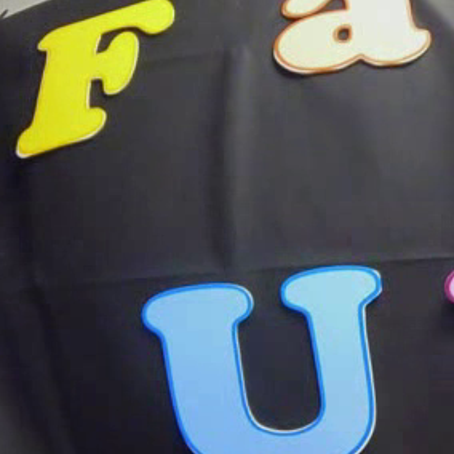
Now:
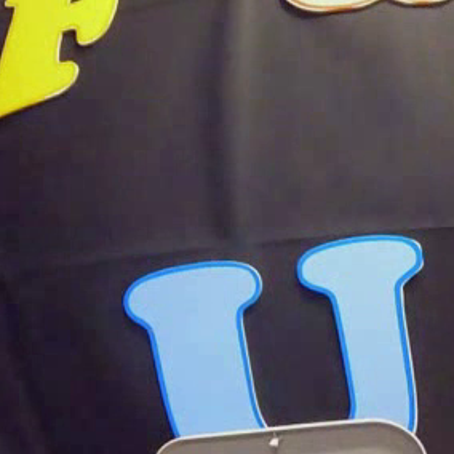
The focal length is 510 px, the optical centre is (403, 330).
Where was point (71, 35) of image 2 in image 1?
[98, 84]
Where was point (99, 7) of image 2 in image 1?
[122, 59]
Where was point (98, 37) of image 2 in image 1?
[121, 88]
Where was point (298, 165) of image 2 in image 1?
[283, 207]
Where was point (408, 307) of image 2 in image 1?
[369, 325]
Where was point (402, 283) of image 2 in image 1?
[364, 305]
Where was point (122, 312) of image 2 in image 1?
[140, 324]
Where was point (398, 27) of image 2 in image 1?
[369, 87]
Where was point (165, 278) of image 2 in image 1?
[175, 297]
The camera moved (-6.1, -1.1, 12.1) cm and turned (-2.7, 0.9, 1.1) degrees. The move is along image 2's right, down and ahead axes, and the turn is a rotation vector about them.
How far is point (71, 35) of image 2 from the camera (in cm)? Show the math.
In image 1: (98, 84)
Lens distortion: too large to triangulate
Depth ≈ 50.1 cm
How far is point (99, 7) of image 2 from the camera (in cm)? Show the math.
In image 1: (122, 59)
Lens distortion: too large to triangulate
Depth ≈ 49.8 cm
